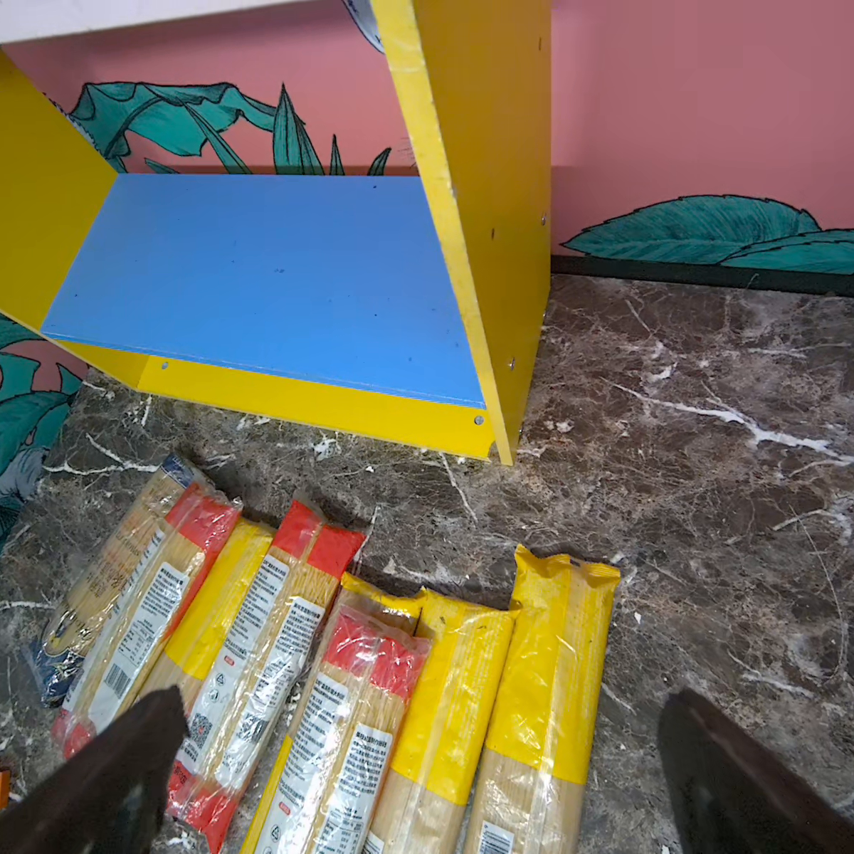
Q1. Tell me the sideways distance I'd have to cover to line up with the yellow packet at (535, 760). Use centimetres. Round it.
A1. Right 9 centimetres

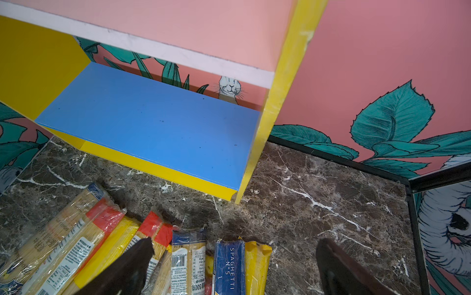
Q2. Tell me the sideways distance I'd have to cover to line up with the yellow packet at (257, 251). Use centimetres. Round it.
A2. Right 6 centimetres

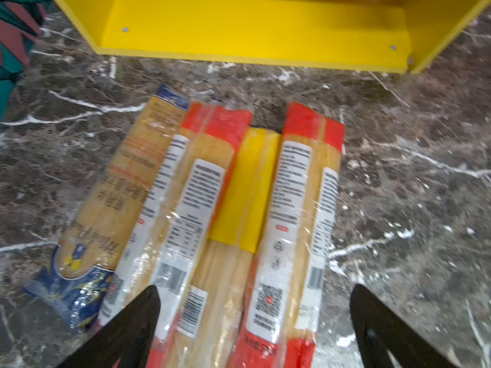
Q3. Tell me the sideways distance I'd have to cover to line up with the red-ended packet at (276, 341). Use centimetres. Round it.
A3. Right 2 centimetres

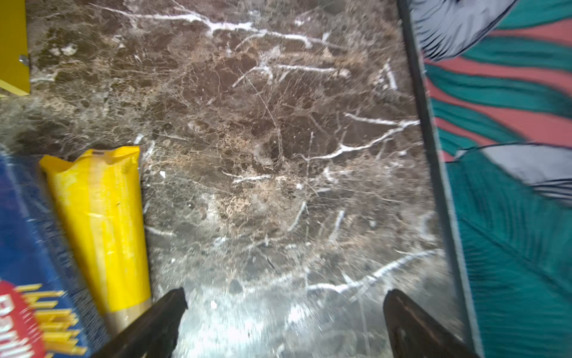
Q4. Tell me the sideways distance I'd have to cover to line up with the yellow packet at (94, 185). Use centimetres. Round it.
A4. Left 20 centimetres

